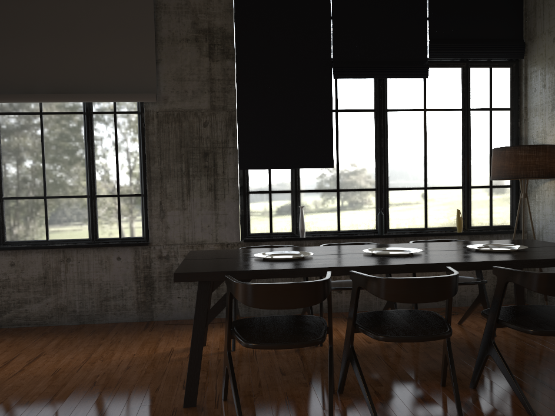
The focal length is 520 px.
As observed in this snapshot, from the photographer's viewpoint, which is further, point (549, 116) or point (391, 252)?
point (549, 116)

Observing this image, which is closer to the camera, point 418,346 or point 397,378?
point 397,378

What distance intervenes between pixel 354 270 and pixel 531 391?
165 cm

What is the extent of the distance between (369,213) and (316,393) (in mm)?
3332

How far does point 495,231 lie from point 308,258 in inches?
142

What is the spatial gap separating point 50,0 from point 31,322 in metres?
3.90

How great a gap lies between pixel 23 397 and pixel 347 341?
102 inches

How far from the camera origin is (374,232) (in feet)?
22.6

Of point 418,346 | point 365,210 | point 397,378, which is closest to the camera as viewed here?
point 397,378

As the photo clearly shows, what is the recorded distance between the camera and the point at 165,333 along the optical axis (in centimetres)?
596

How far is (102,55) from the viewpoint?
642 centimetres

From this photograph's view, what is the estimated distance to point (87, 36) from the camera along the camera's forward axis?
6.40 m

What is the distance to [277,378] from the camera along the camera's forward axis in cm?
437

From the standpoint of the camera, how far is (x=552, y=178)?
6360 millimetres

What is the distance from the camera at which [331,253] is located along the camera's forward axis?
4.77 meters

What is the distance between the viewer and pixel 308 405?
12.4 ft

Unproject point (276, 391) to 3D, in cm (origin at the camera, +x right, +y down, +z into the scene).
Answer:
(0, 145, 407)

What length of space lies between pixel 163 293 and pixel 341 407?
3.44 m

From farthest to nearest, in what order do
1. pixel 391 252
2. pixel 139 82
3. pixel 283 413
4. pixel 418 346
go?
pixel 139 82 → pixel 418 346 → pixel 391 252 → pixel 283 413

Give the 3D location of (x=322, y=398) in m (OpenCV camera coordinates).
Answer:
(0.34, 1.45, 3.91)

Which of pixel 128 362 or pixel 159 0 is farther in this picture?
pixel 159 0

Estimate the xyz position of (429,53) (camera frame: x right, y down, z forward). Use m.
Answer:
(1.98, -2.00, 6.81)

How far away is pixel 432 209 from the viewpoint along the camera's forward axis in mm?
6983
